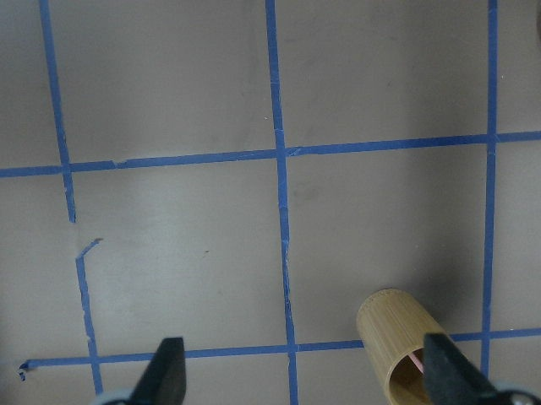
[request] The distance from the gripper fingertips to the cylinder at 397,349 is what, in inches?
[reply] 9.2
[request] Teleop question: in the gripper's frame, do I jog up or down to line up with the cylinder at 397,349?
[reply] down
